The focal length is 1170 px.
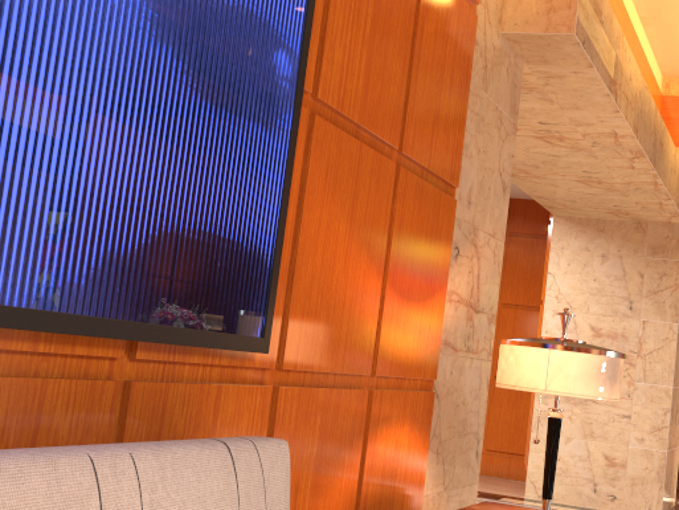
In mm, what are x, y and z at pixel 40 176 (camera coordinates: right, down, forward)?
(-549, -145, 2192)

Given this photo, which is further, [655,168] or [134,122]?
[655,168]

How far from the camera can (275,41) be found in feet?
10.00

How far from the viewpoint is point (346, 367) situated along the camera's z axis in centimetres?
386

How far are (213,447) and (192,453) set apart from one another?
101 millimetres

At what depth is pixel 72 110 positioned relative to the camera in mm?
2261

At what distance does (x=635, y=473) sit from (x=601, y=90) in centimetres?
563

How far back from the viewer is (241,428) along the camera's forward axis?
10.4ft

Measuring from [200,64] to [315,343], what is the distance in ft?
3.87

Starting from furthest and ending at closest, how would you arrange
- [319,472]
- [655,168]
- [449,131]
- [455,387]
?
[655,168] > [455,387] > [449,131] > [319,472]

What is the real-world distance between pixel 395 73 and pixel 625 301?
25.0ft

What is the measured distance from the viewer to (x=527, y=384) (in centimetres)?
406

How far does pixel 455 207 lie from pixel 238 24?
86.2 inches

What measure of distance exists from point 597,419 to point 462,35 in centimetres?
710

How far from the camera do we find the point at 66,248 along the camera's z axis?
2.29 metres

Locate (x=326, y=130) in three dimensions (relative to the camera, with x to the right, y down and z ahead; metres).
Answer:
(-0.04, -0.38, 3.54)

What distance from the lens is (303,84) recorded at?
321 cm

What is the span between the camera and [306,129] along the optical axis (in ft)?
11.2

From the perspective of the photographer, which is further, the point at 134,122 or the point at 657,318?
the point at 657,318

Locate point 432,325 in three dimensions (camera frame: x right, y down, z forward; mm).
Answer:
(373, 280, 4707)

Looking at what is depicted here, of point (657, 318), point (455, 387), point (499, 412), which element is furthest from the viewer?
point (499, 412)

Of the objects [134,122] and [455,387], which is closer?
[134,122]

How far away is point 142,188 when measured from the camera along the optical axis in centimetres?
252
